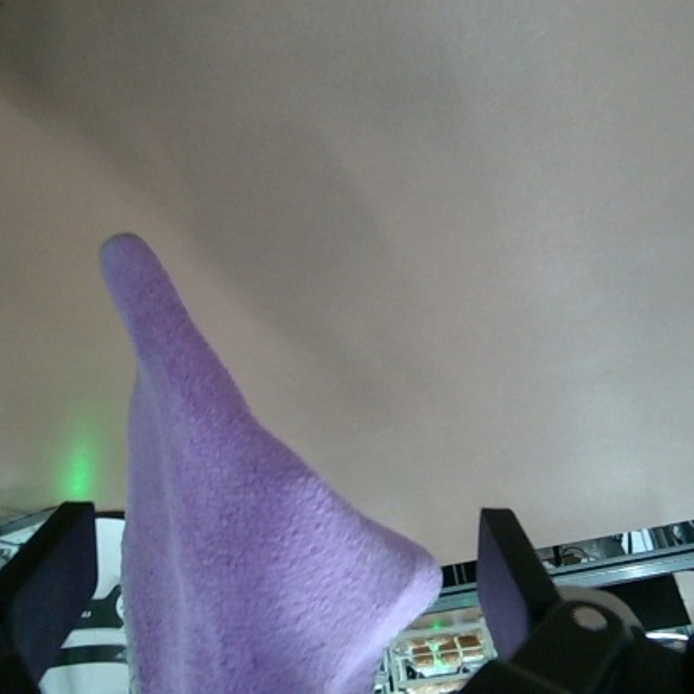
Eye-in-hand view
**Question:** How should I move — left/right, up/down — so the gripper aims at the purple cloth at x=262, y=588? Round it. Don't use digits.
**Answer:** left by one centimetre, then down by one centimetre

